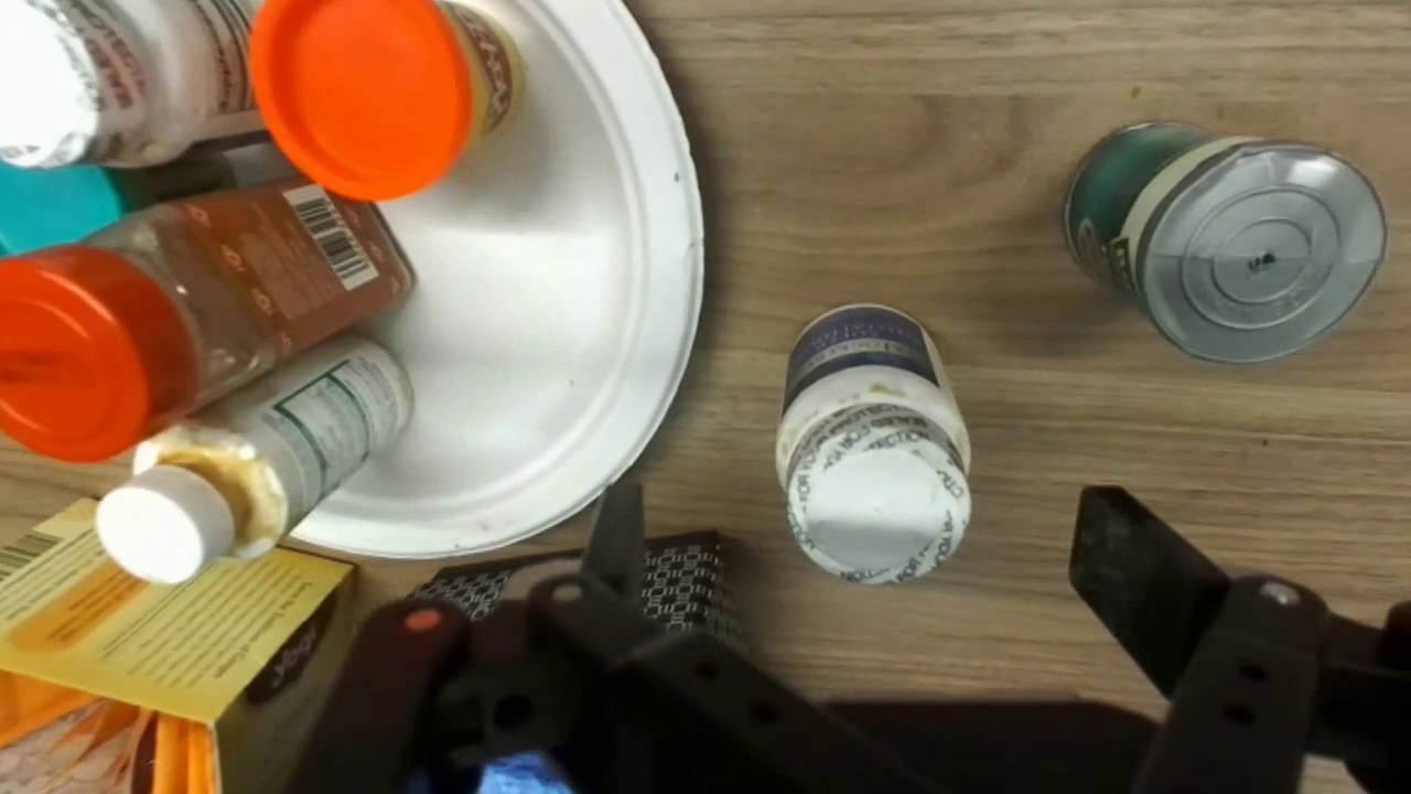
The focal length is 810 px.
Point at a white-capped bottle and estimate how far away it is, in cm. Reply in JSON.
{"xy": [874, 441], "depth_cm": 16.6}
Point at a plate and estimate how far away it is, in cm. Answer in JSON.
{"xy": [529, 287], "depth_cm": 25.6}
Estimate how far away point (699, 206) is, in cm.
22.0
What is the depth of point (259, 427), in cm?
20.9
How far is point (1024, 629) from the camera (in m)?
0.281
